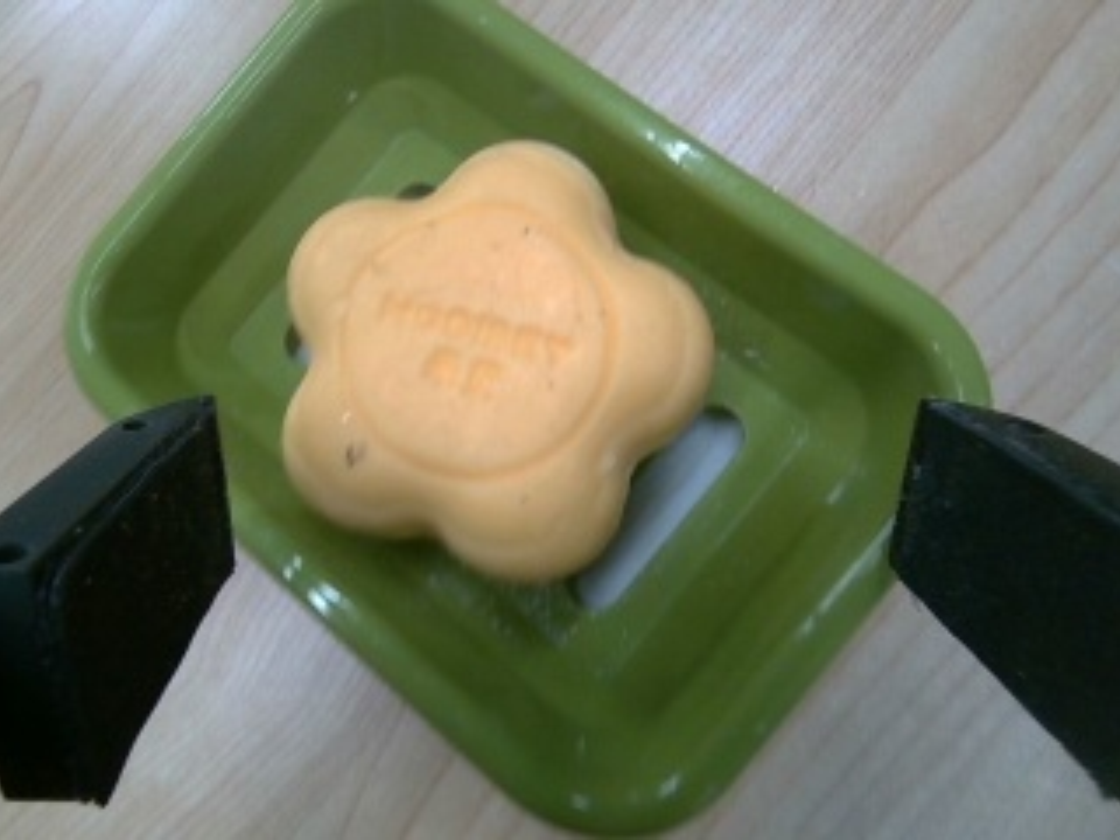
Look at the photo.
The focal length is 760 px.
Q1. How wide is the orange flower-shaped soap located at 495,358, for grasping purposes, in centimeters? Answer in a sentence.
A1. The orange flower-shaped soap located at 495,358 is roughly 5.7 centimeters across.

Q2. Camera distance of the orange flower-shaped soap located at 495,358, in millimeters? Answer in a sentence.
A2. From the viewpoint of this photo, the orange flower-shaped soap located at 495,358 is 101 millimeters away.

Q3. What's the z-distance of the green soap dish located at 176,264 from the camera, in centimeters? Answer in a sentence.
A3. In this image, the depth of the green soap dish located at 176,264 is roughly 13.3 centimeters.

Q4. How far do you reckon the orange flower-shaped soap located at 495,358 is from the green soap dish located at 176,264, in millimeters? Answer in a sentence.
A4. A straight line from the orange flower-shaped soap located at 495,358 to the green soap dish located at 176,264 would be 66 millimeters long.

